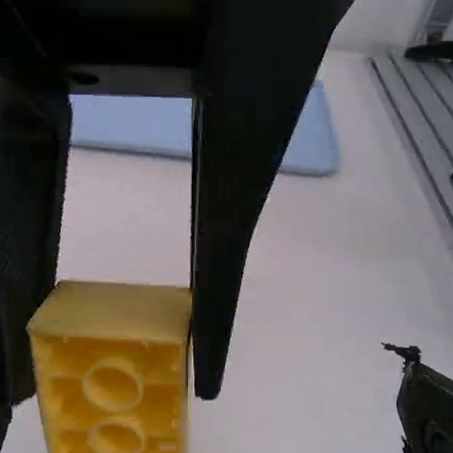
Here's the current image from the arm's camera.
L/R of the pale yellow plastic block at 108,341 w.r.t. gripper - left
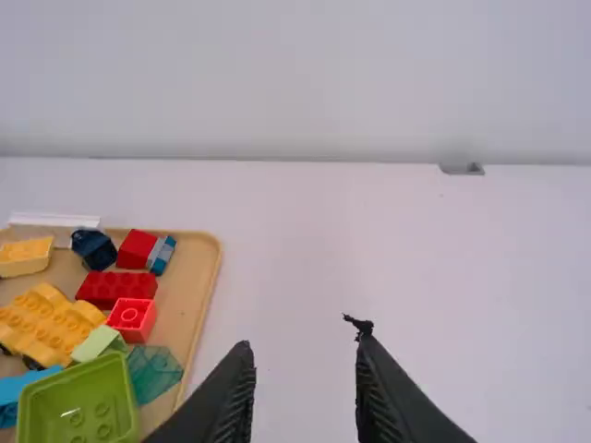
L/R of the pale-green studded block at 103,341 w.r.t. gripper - left
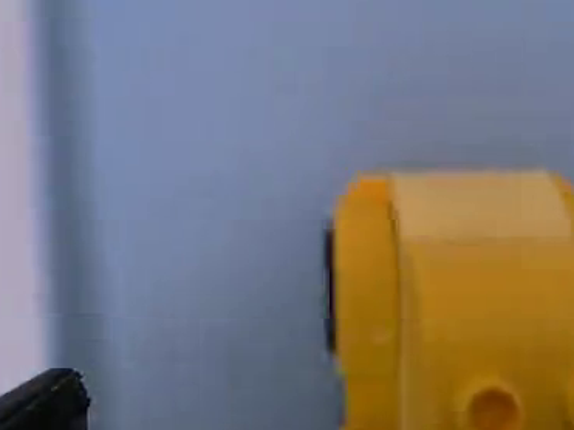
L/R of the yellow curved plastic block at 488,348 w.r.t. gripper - right
